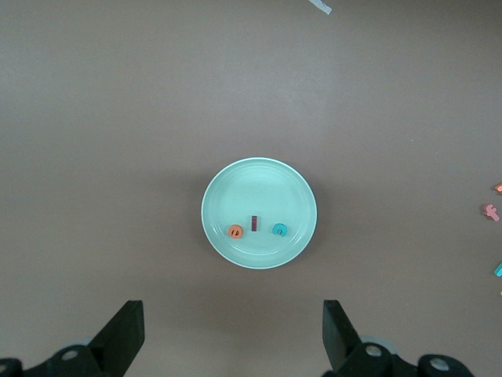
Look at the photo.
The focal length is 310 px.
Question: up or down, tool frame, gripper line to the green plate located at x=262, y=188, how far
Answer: 0.036 metres up

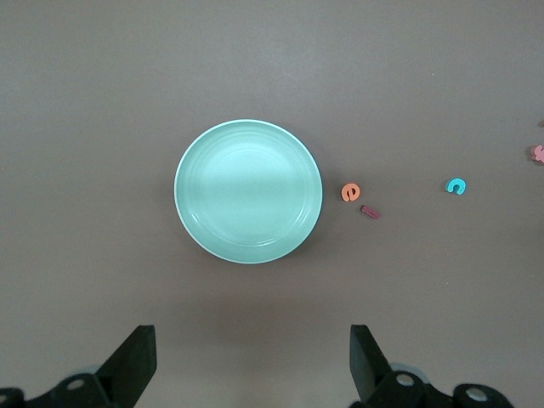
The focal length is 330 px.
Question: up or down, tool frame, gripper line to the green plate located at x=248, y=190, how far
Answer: 0.059 metres up

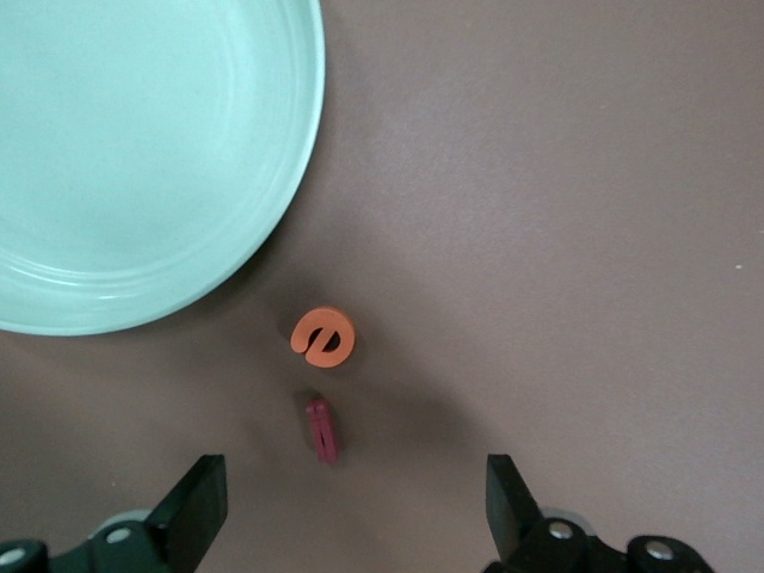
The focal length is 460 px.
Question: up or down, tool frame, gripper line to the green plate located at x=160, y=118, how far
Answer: 0.129 metres up

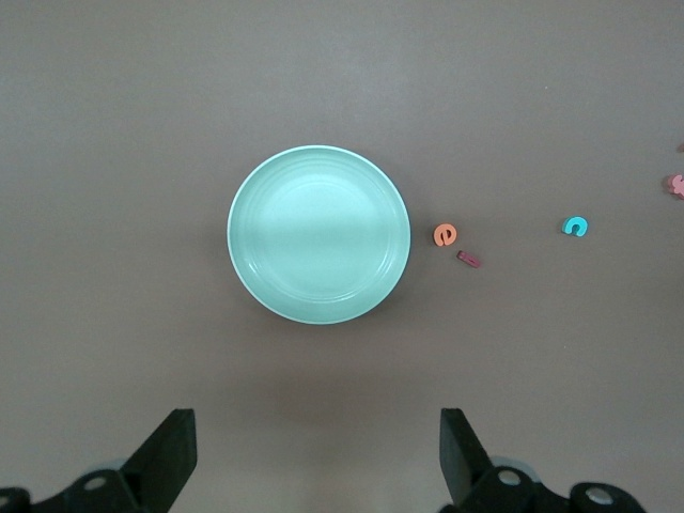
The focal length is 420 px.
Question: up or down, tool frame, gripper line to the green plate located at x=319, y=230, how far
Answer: 0.070 metres up

